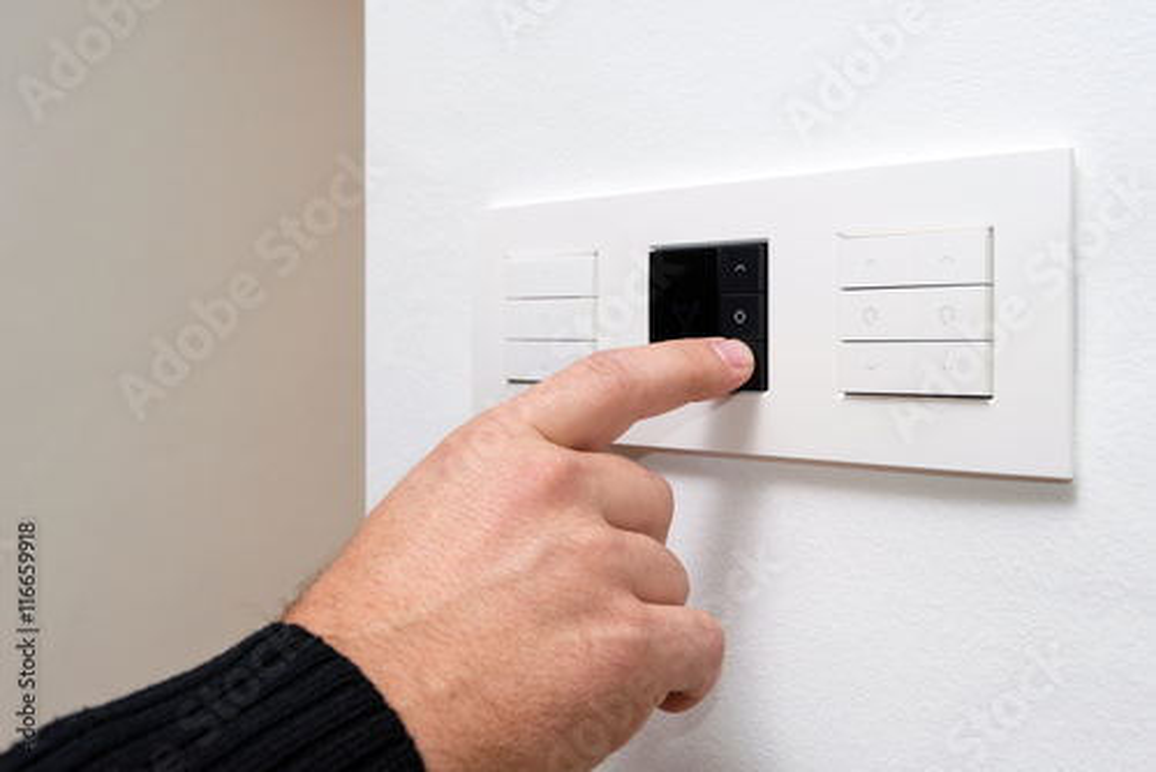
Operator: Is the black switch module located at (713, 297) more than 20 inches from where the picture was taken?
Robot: No.
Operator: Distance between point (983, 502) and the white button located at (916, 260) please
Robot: 2.8 inches.
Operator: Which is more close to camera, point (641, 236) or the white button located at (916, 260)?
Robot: The white button located at (916, 260).
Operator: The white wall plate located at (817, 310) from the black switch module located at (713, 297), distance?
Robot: 1.4 inches.
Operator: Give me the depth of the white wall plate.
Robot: 11.7 inches.
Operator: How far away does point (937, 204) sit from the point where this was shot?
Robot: 11.0 inches.
